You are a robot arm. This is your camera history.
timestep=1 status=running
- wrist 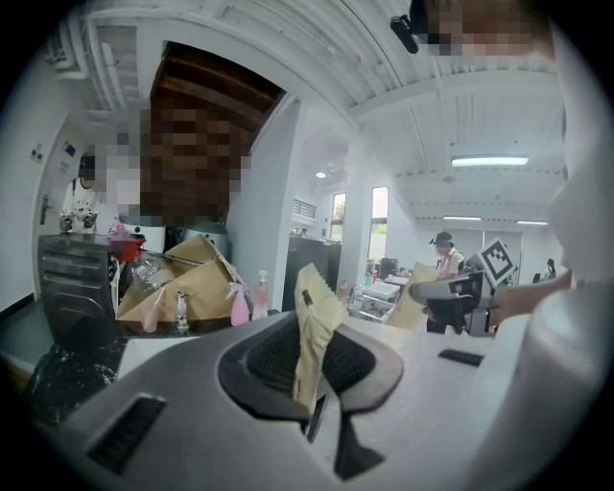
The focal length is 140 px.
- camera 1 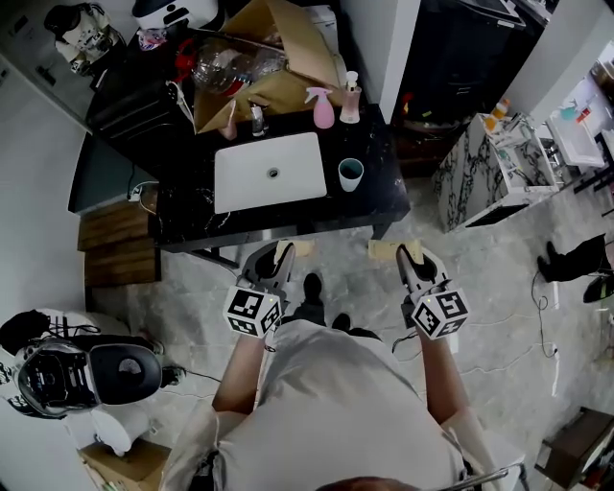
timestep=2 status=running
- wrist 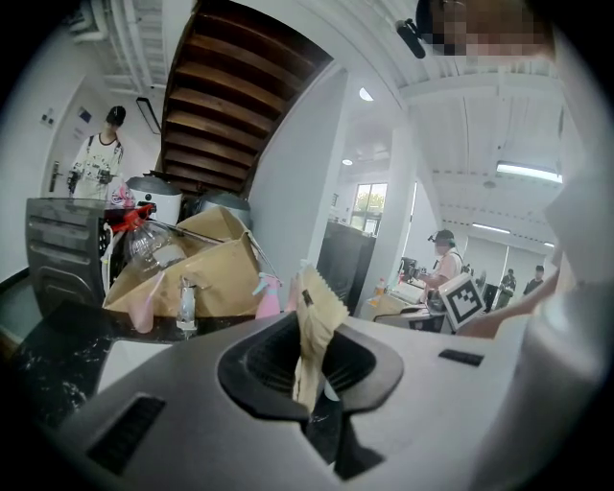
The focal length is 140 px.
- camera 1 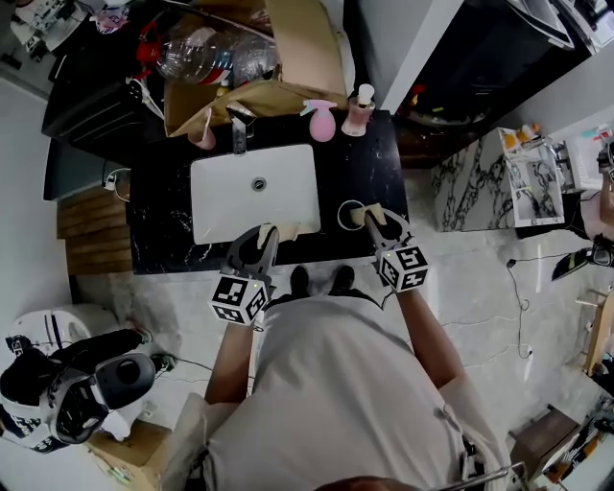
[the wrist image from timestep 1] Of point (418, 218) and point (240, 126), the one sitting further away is point (418, 218).
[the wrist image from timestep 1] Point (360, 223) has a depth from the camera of 1.54 meters.
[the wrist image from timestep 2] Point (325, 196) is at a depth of 0.89 meters.
